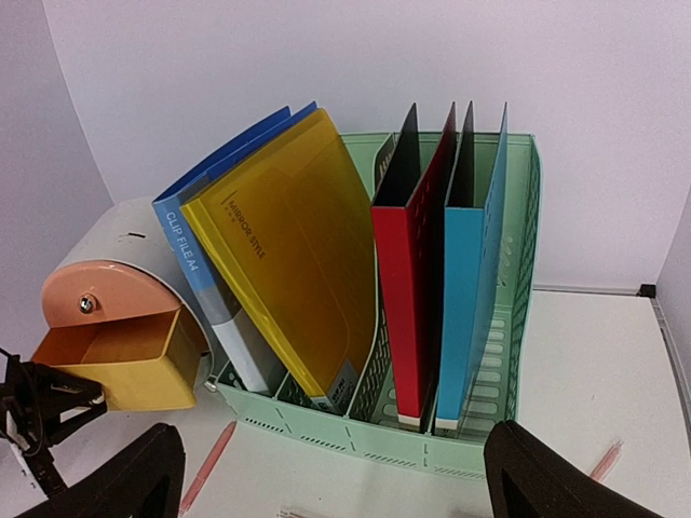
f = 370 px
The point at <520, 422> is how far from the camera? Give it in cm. About 37.2 centimetres.
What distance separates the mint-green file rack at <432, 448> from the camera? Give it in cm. About 31.0 centimetres.
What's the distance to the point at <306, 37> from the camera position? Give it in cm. About 45.3 centimetres.
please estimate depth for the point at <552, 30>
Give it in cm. About 34.4 centimetres.
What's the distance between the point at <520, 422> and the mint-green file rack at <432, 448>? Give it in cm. About 14.2 centimetres.
